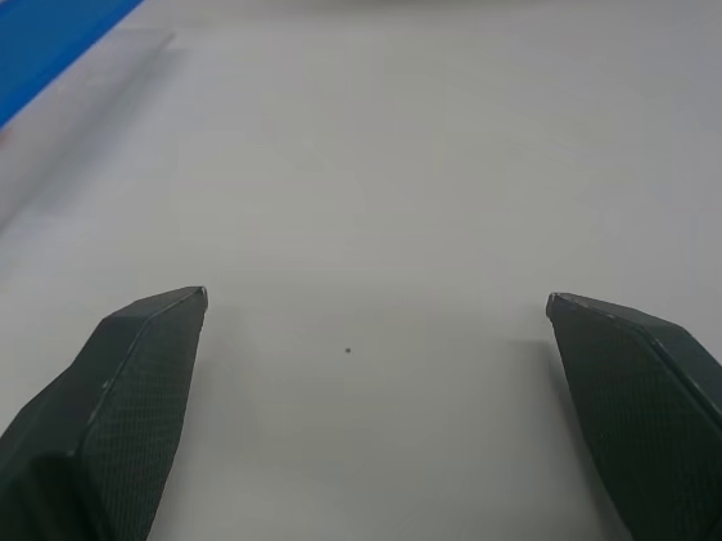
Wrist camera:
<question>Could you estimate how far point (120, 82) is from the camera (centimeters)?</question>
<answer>about 21.1 centimeters</answer>
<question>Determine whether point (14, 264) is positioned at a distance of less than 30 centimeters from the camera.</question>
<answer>yes</answer>
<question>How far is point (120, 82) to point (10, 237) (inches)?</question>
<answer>about 3.7 inches</answer>
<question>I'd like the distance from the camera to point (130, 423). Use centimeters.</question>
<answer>about 6.5 centimeters</answer>
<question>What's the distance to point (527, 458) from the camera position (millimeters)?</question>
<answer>about 91 millimeters</answer>
